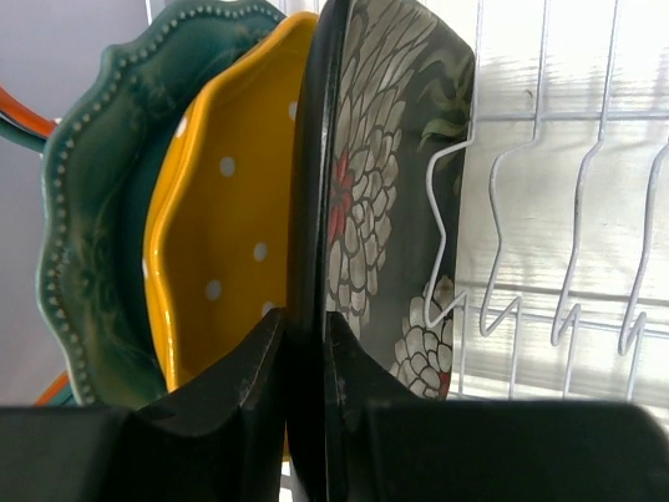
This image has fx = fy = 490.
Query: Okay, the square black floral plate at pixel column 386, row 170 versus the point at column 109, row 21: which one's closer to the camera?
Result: The square black floral plate at pixel column 386, row 170.
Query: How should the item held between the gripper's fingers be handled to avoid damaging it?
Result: It should be gripped firmly but gently by its rim and kept clear of hard knocks against its surroundings.
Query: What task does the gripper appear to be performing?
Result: Placing or removing a plate in a rack
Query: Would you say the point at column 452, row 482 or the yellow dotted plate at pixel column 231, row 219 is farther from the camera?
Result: The yellow dotted plate at pixel column 231, row 219.
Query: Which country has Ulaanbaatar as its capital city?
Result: Mongolia
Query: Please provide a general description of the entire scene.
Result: A dark gripper holds the edge of a black plate decorated with pale flowers and red accents. To its left stand a yellow plate with white dots and a teal piece of dishware with a scalloped, beaded edge. A white wire rack with bent prongs occupies the right side of the view.
